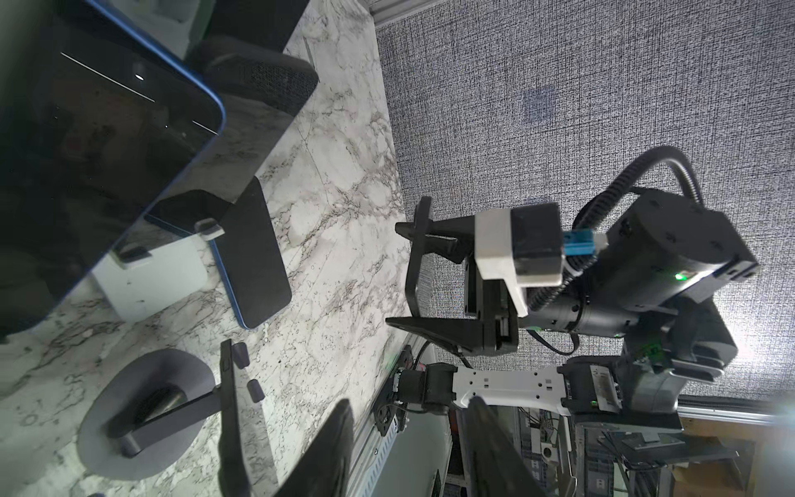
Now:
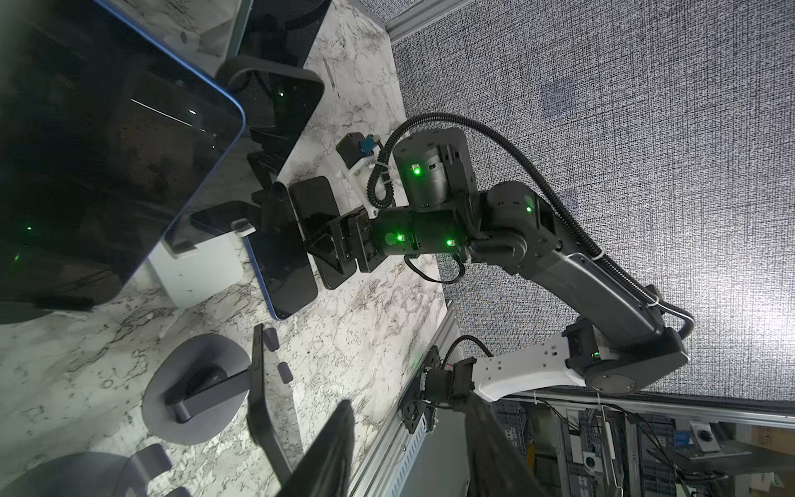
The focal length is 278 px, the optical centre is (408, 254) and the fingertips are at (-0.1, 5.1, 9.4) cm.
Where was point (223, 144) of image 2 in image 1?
[194, 146]
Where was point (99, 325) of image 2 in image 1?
[19, 349]
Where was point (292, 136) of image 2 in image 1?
[277, 132]
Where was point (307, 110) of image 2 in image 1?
[296, 104]
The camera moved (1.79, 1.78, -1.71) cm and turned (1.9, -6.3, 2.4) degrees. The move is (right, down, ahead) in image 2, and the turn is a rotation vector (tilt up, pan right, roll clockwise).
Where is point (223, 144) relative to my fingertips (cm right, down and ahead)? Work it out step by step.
Match in image 1: (194, 146)
Lens distortion: small
With the camera's turn undone = (194, 146) rotated by (-1.9, 6.3, -2.4) degrees = (237, 172)
Shift in y = 172 - 144 = 28 px
Pixels from centre = 172 - 254 = -82 px
Depth = (focal length · move down - pixels from centre · move ahead) / shift = (278 · 1.78 - (-82) · (-1.71)) / 28 = (494.84 - 140.22) / 28 = 354.62 / 28 = 12.7 cm
Right of the camera ≈ -8.5 cm
Down from the camera ≈ -4.7 cm
From the fingertips = (right, down, depth) - fingertips = (-8.5, -4.7, 12.7) - (-0.1, 5.1, 9.4) = (-8.4, -9.8, 3.3) cm
Between the fingers? no
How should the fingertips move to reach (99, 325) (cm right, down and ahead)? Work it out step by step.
Match in image 1: (19, 349)
Lens distortion: small
With the camera's turn undone = (19, 349) rotated by (-1.9, 6.3, -2.4) degrees = (98, 360)
Shift in y = 360 - 325 = 35 px
Pixels from centre = 360 - 254 = 106 px
Depth = (focal length · move down - pixels from centre · move ahead) / shift = (278 · 1.78 - 106 · (-1.71)) / 35 = (494.84 - (-181.26)) / 35 = 676.1 / 35 = 19.3 cm
Right of the camera ≈ -21.5 cm
Down from the camera ≈ 4.6 cm
From the fingertips = (right, down, depth) - fingertips = (-21.5, 4.6, 19.3) - (-0.1, 5.1, 9.4) = (-21.4, -0.5, 9.9) cm
Between the fingers? no
